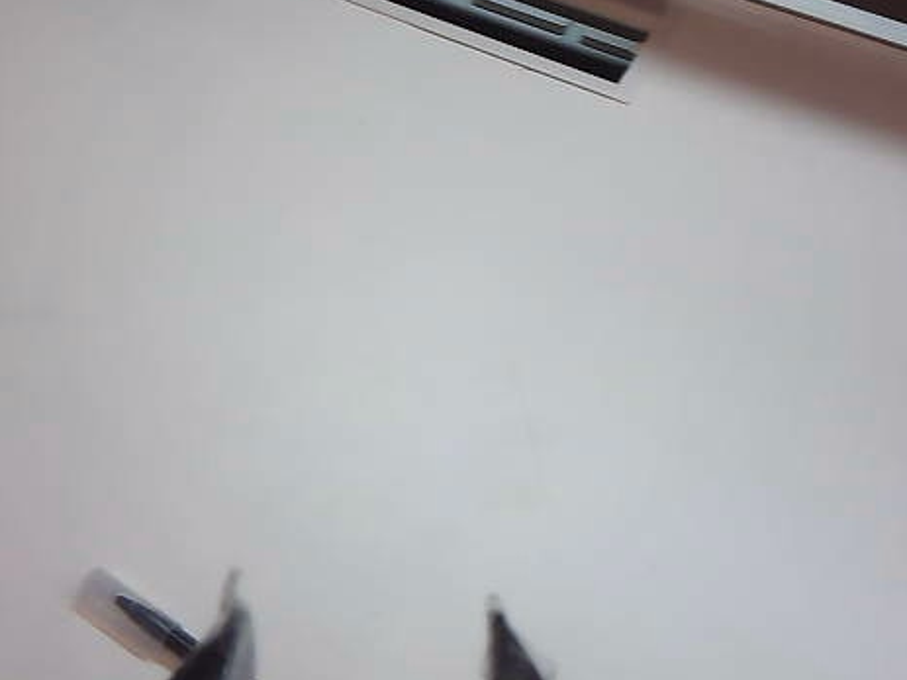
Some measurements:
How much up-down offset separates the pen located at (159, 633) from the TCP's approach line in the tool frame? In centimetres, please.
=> Down: 17.3 cm
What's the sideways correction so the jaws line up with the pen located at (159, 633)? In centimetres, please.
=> Left: 8.9 cm
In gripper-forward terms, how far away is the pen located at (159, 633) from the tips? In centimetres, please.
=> About 12.7 cm
